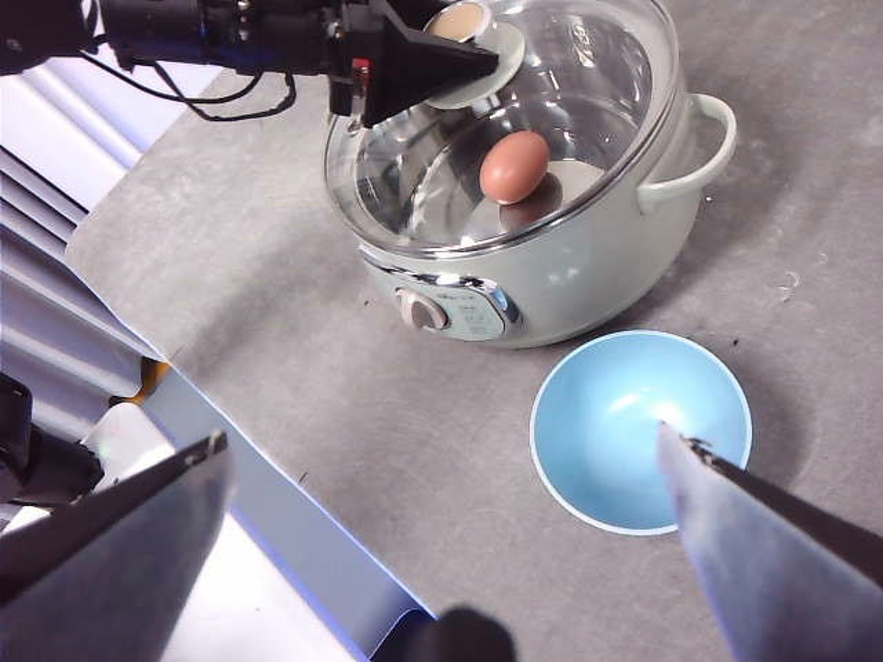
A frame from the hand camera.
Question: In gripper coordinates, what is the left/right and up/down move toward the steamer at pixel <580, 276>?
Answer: You'd move 7.7 cm right and 3.3 cm down.

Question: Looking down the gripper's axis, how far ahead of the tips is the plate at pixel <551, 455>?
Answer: 21.3 cm more.

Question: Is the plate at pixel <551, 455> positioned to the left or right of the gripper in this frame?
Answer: I'd say right.

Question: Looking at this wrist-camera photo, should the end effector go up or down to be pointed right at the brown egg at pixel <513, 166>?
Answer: Up, in the camera frame.

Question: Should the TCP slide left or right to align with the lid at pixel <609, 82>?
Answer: Right, as far as I can tell.

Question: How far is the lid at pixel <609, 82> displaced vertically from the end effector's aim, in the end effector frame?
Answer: Offset is 7.6 cm up.

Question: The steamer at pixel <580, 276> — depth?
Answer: Maybe 37.2 cm.

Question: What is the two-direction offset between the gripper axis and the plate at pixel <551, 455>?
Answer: It's 6.1 cm right and 13.9 cm down.

